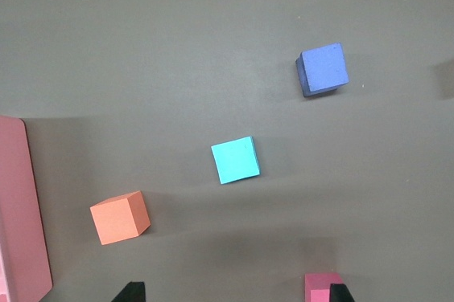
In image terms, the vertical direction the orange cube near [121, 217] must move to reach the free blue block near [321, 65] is up.
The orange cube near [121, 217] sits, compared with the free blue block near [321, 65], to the left in the photo.
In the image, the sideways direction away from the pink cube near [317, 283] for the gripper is left.
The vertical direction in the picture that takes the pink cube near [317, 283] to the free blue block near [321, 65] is up.
